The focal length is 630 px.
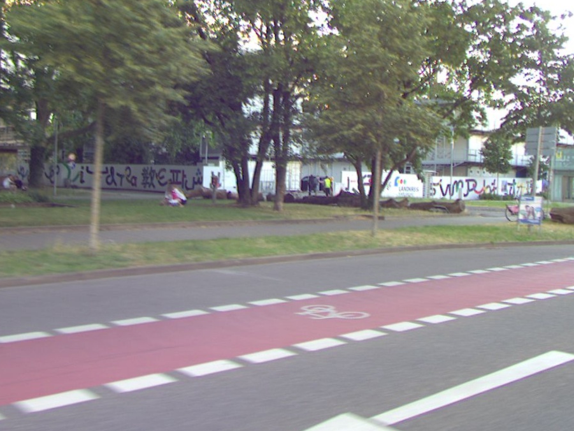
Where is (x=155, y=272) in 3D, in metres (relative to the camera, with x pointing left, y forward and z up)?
(2.29, 10.84, -0.96)

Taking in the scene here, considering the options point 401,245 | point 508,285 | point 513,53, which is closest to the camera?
point 508,285

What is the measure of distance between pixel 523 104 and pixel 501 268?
13.9 m

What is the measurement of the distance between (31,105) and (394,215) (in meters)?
15.6

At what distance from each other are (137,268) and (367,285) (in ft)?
12.6

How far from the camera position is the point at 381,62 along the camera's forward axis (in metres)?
17.0

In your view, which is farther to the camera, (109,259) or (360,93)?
(360,93)

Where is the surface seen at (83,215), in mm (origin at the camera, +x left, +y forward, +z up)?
(5794, 17464, -18)

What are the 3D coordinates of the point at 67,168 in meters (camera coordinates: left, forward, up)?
(19.33, 53.73, 4.01)

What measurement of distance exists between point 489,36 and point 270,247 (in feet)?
53.9

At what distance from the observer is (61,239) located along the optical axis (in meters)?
13.9

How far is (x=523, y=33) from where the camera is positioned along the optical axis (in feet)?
93.8

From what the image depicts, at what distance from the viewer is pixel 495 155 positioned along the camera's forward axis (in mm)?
57875

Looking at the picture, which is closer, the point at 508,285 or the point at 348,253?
the point at 508,285

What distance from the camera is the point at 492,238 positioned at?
18.9m

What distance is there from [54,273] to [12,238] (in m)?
4.84

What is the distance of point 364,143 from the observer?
19391 mm

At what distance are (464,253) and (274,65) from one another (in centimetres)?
887

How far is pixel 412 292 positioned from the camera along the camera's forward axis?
31.6 feet

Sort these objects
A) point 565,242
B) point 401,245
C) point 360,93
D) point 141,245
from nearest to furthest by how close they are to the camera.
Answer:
1. point 141,245
2. point 401,245
3. point 360,93
4. point 565,242

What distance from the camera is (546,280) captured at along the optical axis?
1133 cm

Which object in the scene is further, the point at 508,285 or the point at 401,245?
the point at 401,245

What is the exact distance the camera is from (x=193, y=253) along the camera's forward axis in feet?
40.4
